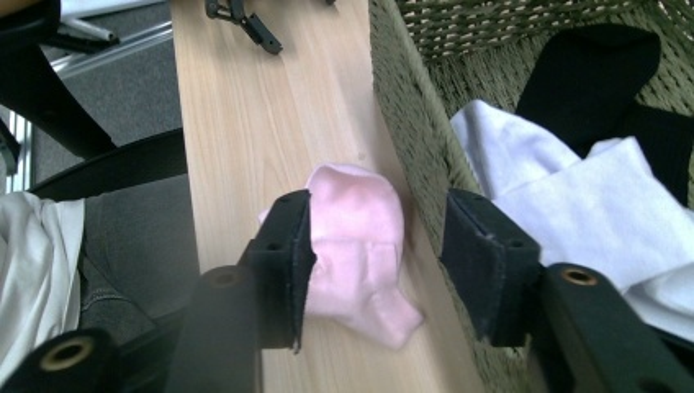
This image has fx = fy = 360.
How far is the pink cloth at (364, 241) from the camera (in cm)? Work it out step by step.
Real span ~ 12.3 cm
Endpoints: (364, 169), (364, 334)
Span in the image = 334 - 169 = 165 px
Depth = focal length * real span / span in the image = 360 * 12.3 / 165 = 26.8 cm
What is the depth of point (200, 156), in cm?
32.0
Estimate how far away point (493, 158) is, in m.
0.24
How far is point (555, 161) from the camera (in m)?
0.24
